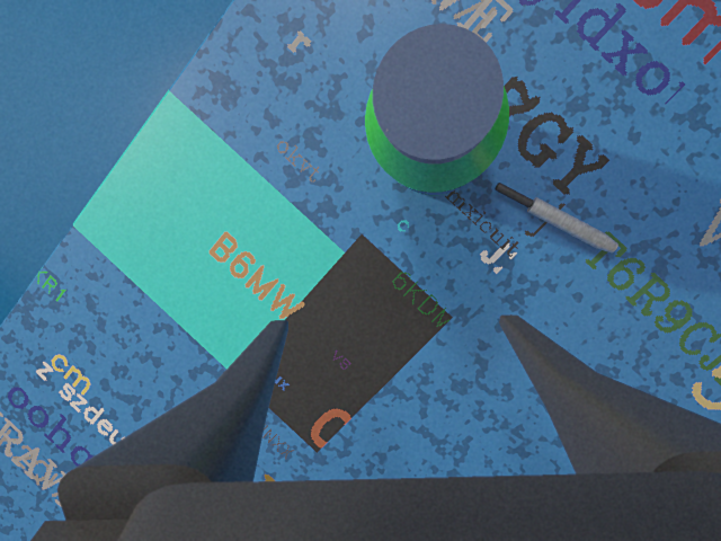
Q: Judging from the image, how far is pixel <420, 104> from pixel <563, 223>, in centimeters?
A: 12.4
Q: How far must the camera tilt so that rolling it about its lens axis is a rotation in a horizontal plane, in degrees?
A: 12
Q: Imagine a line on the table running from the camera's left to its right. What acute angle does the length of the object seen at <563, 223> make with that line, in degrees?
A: 28
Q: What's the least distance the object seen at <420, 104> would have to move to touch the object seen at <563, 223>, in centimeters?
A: 1.1
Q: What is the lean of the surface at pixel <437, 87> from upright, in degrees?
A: 90
